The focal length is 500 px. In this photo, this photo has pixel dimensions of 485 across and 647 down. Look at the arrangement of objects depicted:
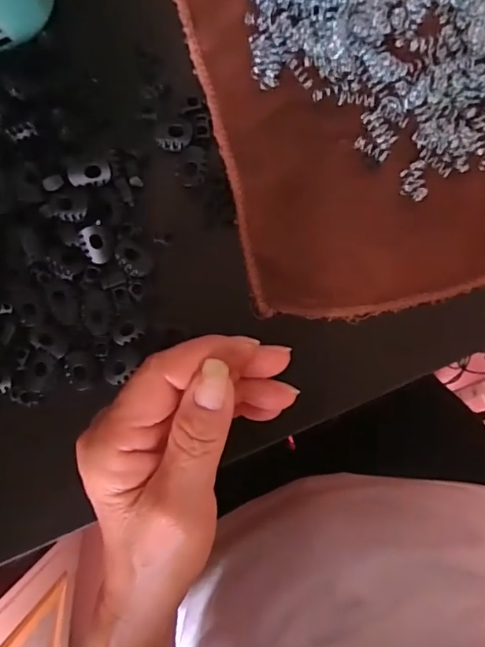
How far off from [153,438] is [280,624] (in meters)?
0.185

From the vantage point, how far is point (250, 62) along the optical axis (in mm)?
267

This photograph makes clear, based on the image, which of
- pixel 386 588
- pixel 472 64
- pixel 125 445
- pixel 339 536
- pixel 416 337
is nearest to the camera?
pixel 125 445

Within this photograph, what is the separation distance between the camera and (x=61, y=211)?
0.844 feet

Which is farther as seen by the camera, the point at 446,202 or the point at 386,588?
the point at 386,588

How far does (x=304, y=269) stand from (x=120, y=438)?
130mm

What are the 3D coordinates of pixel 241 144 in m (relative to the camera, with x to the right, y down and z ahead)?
(-0.001, -0.094, 0.263)

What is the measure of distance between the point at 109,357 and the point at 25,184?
0.327ft

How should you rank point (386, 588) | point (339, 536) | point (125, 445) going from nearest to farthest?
point (125, 445) → point (386, 588) → point (339, 536)

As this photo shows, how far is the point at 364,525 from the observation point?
0.336m

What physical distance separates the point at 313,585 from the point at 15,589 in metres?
0.520

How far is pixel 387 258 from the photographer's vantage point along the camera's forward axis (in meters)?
0.266

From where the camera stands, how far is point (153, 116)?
266mm

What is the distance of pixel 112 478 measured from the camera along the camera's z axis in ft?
0.656

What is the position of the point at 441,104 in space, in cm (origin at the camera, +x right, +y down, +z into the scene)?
(10.3, -11.3, 25.9)

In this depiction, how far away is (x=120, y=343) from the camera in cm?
26.3

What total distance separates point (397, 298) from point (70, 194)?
0.589 ft

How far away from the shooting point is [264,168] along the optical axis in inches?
10.38

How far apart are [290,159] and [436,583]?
26.2cm

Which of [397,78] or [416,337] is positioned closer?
[397,78]

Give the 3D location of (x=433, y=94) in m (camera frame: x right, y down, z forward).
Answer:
(0.099, -0.119, 0.260)

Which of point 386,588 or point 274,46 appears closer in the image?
point 274,46

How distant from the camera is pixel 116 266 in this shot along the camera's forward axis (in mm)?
264
